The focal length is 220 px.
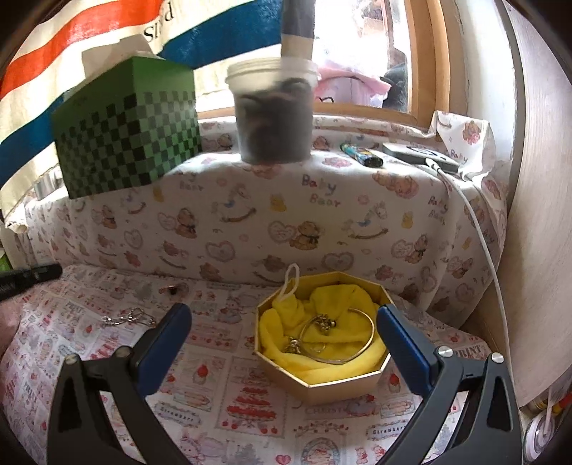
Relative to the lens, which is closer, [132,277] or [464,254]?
[464,254]

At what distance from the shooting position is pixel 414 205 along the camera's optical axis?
0.615 ft

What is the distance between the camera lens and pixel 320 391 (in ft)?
0.39

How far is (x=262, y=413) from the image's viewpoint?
133 mm

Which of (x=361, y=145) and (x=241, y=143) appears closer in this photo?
(x=241, y=143)

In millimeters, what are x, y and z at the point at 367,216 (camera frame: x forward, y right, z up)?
(195, 78, 23)

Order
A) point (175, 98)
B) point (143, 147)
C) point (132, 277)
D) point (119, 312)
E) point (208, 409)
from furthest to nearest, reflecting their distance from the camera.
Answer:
point (132, 277), point (119, 312), point (175, 98), point (143, 147), point (208, 409)

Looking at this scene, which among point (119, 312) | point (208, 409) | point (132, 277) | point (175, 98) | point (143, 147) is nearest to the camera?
point (208, 409)

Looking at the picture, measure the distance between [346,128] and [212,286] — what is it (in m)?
0.27

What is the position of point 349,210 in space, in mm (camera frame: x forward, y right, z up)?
(195, 60, 28)

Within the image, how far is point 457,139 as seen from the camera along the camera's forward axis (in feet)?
0.67

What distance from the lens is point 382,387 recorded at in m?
0.15

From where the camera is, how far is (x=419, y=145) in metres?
0.25

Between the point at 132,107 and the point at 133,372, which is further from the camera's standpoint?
the point at 132,107

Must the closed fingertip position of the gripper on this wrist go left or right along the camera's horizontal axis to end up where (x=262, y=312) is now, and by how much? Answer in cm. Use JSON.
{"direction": "left", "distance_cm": 2.1}

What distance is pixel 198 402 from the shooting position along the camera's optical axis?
136 millimetres

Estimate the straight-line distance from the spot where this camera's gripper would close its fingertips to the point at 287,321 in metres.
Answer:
0.07

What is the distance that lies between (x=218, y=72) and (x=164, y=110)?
3.63 inches

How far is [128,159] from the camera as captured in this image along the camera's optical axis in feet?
0.53

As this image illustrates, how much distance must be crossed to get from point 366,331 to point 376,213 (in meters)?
0.11

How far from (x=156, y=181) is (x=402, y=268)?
11.59 inches

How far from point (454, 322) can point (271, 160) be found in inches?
13.84

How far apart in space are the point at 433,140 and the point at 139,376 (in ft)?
1.28

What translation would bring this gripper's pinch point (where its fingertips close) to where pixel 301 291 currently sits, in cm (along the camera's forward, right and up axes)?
(9.3, 1.6, -1.5)

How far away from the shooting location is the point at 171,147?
204 millimetres

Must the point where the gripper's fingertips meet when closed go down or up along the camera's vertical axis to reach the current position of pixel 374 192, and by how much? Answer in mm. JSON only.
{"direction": "up", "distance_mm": 81}

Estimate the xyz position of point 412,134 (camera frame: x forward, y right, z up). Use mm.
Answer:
(248, 183, 153)
